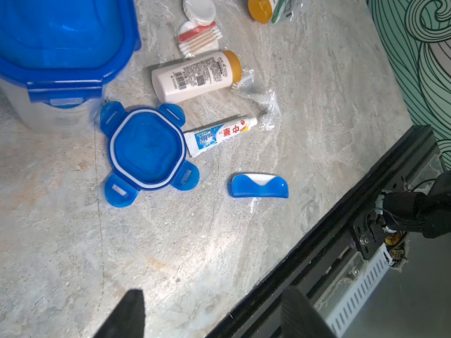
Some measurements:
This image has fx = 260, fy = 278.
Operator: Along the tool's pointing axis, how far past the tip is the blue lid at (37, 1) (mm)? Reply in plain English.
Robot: Along the gripper's pointing direction, the blue lid at (37, 1) lies ahead of the fingertips by 84 millimetres.
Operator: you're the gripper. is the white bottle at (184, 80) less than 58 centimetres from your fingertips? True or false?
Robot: True.
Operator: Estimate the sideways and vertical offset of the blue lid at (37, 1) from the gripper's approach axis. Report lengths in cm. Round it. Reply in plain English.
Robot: Aligning the claw with the blue lid at (37, 1) in the gripper's frame takes 9 centimetres left and 9 centimetres up.
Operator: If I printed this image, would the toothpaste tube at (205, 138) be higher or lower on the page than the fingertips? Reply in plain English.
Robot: In the image, the toothpaste tube at (205, 138) appears higher than the fingertips.
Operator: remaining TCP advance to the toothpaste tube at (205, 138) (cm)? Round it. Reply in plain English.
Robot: The forward distance from the fingertips along the gripper's pointing direction to the toothpaste tube at (205, 138) is 23 centimetres.
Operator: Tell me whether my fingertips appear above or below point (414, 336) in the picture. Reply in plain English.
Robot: The fingertips appear above point (414, 336) in the picture.
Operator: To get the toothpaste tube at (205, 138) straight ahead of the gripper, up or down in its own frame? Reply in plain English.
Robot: In the gripper's frame, the vertical direction toward the toothpaste tube at (205, 138) is down.
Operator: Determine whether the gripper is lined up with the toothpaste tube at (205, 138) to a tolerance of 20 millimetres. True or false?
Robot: False.
